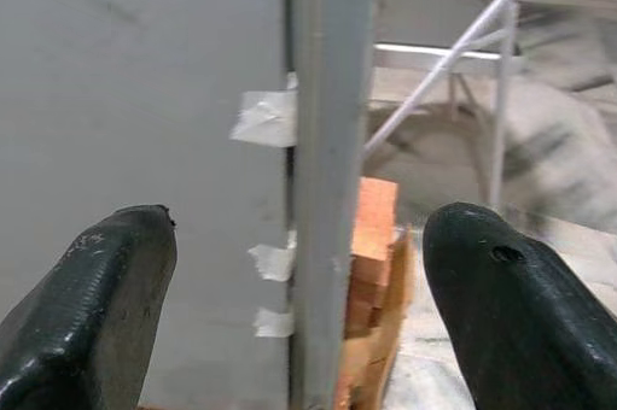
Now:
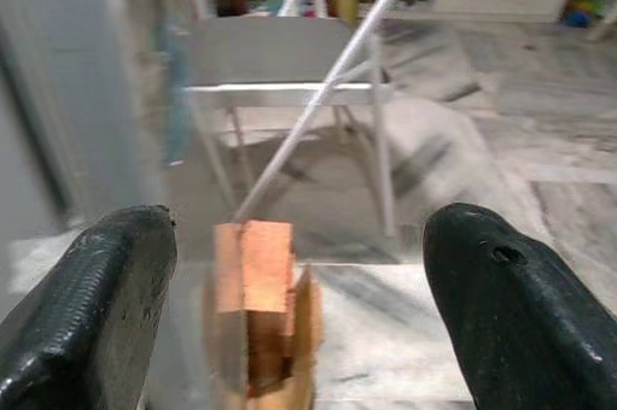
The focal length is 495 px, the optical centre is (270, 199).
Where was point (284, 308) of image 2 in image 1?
[382, 256]
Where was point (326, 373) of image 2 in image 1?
[412, 331]
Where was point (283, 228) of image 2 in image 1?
[389, 187]
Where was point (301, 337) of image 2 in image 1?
[392, 292]
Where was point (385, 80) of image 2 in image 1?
[516, 52]
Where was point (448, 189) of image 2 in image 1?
[561, 179]
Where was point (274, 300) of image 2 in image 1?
[374, 249]
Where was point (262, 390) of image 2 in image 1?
[350, 334]
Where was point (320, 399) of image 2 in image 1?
[403, 353]
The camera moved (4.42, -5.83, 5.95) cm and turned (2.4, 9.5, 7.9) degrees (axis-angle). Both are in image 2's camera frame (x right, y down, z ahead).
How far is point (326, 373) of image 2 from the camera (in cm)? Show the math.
In image 1: (412, 331)
Lens distortion: small
Corrected for the turn = (412, 331) rotated by (-2.4, -9.5, -7.9) degrees = (345, 333)
Shift in y = 333 − 373 = -40 px
Pixels from centre = 333 − 199 = 134 px
Depth = (focal length × move down − pixels from centre × move ahead) / shift = (495 × (-5.83) − 134 × 5.95) / (-40) = (-2885.85 − 797.3) / (-40) = -3683.15 / (-40) = 92.1 cm
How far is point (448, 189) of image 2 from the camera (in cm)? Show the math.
In image 1: (561, 179)
Lens distortion: small
Corrected for the turn = (561, 179) rotated by (-2.4, -9.5, -7.9) degrees = (456, 169)
Shift in y = 169 − 189 = -20 px
Pixels from centre = 169 − 199 = -30 px
Depth = (focal length × move down − pixels from centre × move ahead) / shift = (495 × (-5.83) − (-30) × 5.95) / (-20) = (-2885.85 − (-178.5)) / (-20) = -2707.35 / (-20) = 135.4 cm
